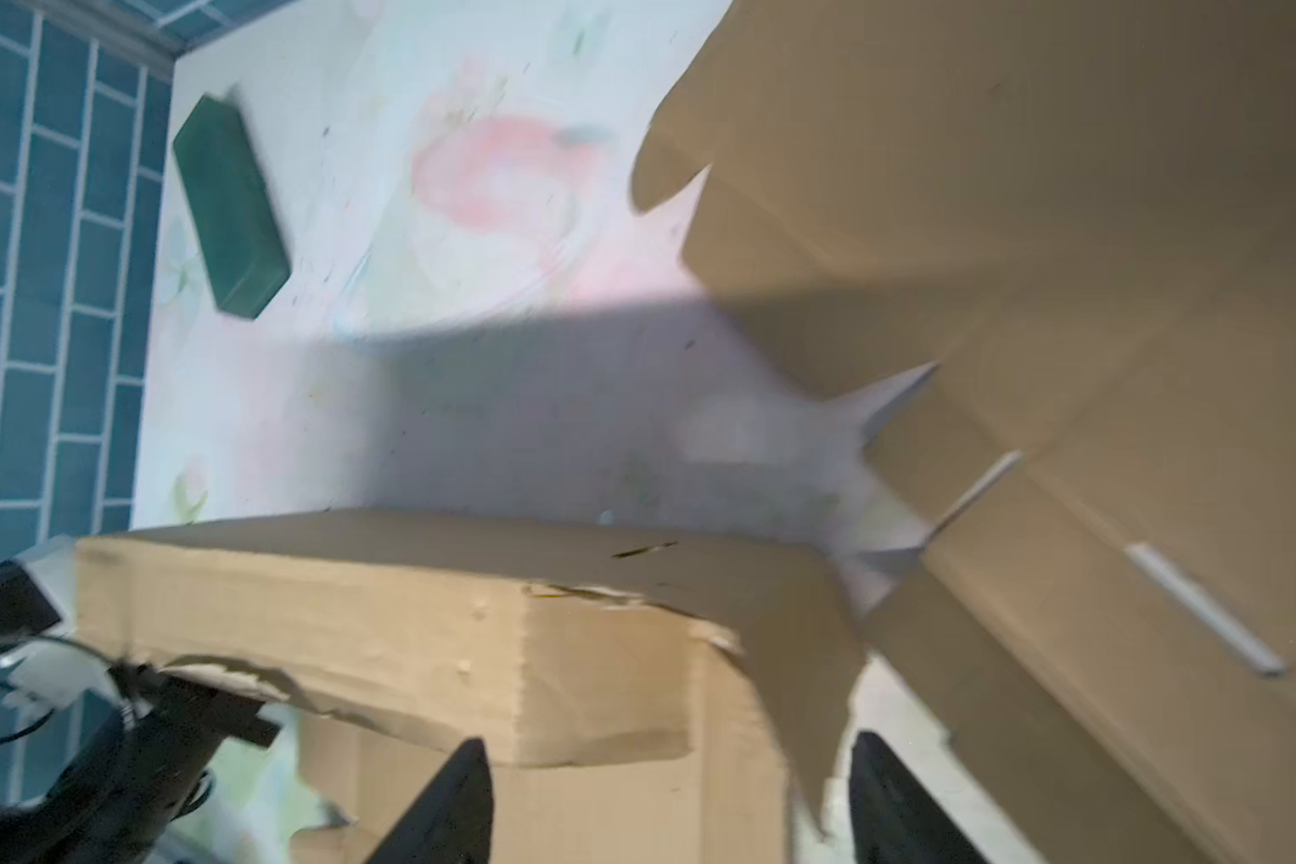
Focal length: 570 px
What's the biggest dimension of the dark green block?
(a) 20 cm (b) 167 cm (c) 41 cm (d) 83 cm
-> a
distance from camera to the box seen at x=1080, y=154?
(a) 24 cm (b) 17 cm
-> a
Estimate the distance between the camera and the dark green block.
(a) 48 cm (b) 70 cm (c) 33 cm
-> a
